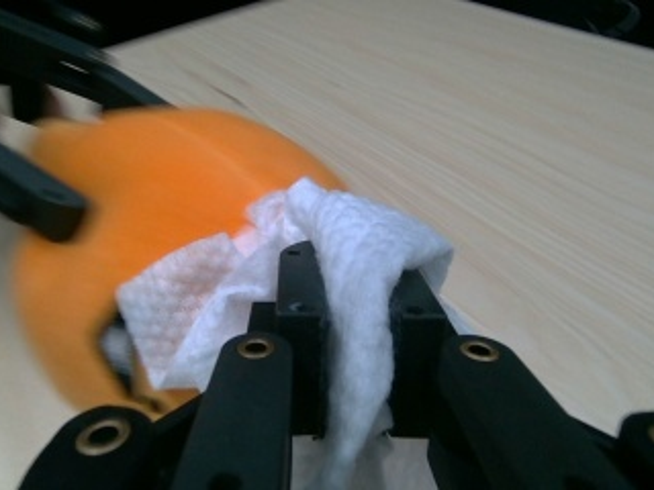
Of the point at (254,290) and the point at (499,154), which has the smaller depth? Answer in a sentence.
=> Between the point at (254,290) and the point at (499,154), the one that comes first in depth is the point at (254,290).
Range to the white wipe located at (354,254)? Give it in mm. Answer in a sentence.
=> The depth of the white wipe located at (354,254) is 89 millimetres.
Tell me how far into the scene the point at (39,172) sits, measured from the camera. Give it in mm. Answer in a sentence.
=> The camera is separated from the point at (39,172) by 117 millimetres.
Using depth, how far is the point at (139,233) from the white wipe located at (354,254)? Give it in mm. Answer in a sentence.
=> The point at (139,233) and the white wipe located at (354,254) sit about 57 millimetres from each other.
